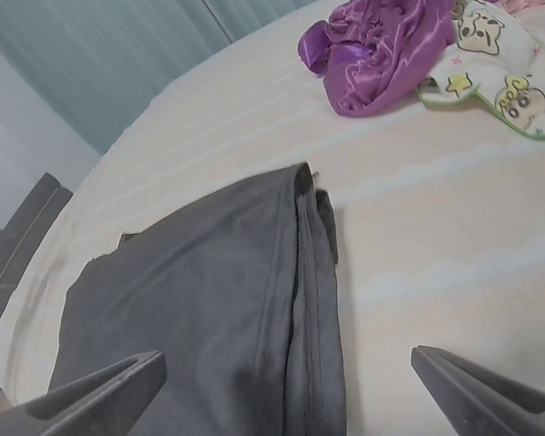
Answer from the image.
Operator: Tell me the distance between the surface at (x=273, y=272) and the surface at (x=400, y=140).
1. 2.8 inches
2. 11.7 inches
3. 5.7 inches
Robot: 3
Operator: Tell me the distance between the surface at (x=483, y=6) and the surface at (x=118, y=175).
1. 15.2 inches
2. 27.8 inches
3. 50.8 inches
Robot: 2
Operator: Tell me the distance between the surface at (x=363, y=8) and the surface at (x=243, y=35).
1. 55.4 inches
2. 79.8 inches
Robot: 1
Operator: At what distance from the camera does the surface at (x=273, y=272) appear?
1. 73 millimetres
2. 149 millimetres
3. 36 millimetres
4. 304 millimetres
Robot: 2
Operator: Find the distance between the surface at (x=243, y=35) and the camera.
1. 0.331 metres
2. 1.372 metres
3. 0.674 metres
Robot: 2
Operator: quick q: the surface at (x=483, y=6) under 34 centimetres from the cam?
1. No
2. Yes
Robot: 2
